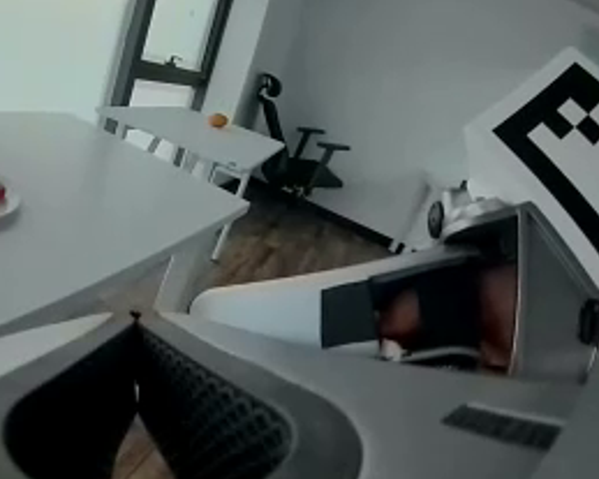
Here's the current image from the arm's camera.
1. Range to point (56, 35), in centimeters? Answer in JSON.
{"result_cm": 91.0}
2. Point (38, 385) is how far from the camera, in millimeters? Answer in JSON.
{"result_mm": 57}
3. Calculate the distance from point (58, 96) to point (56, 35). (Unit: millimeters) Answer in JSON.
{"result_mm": 248}
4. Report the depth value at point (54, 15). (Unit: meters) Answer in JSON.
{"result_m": 0.861}
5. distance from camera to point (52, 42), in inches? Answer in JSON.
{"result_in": 35.6}
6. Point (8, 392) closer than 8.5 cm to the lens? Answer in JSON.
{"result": true}
